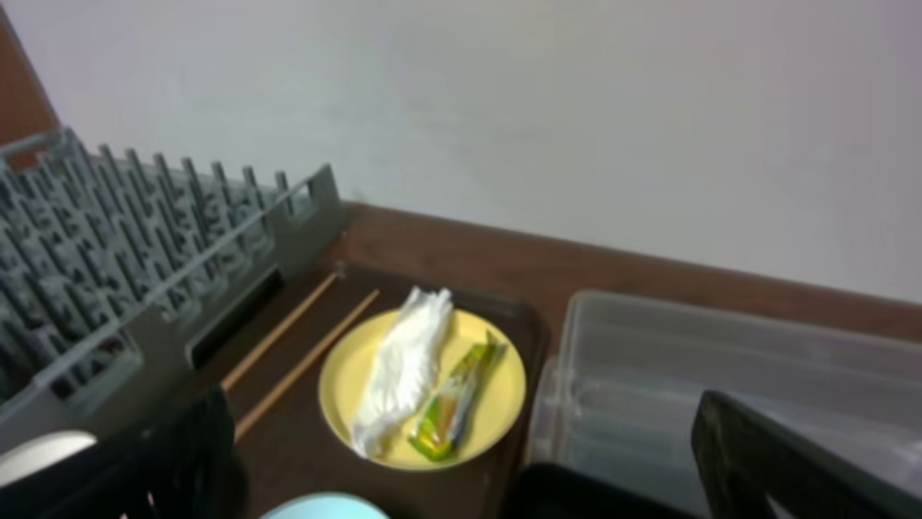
1. How much does the wrist need to advance for the fingertips to be even with the dark brown serving tray at x=296, y=460? Give it in centimetres. Number only.
20.3
2. How far do I shift left or right to line up with the yellow plate at x=347, y=366? Give it in centimetres.
10.7 to the left
3. Which way, up or down in the wrist camera picture, should the jaws move so they point straight at the dark brown serving tray at x=296, y=460?
down
4. If the hand keeps moving straight where it points, how far until the fingertips are level with the yellow plate at x=347, y=366? Give it in centimetres. Number only.
29.5
5. For the dark brown serving tray at x=296, y=460, what's the left/right correction for the gripper? Give it in centimetres.
13.2 to the left
